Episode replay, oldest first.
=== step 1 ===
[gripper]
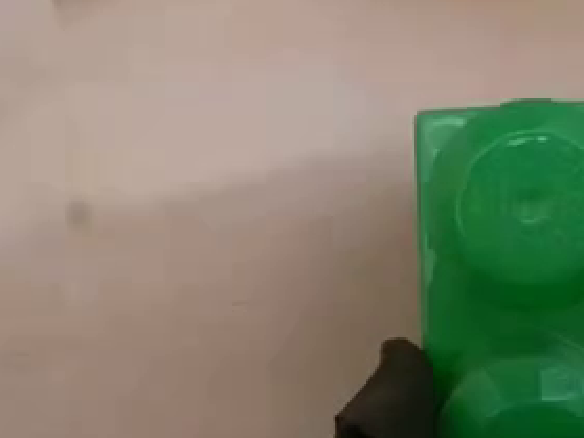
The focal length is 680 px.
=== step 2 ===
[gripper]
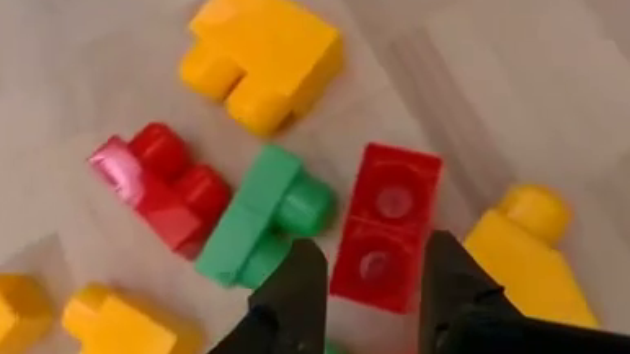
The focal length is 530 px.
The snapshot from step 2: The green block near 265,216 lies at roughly 221 millimeters from the camera.
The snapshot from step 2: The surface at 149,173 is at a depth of 233 millimeters.
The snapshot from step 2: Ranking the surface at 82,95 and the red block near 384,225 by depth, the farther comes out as the surface at 82,95.
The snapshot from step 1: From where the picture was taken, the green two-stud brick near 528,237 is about 83 millimeters away.
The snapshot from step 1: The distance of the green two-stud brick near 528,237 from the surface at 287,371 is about 86 millimeters.
